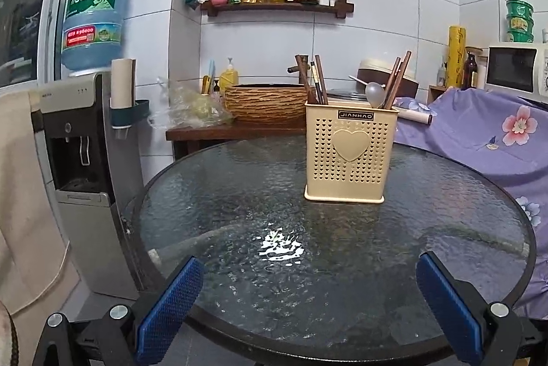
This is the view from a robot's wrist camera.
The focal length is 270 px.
Swinging the camera right or left: which one points it more away from the microwave at [522, 59]?
left

Should a planner that only sees the left half of the picture be able to grasp the purple flowered cloth at [476, 122]?
no

Because of the purple flowered cloth at [476, 122], which side of the frame is the safe lane, right or left?
left

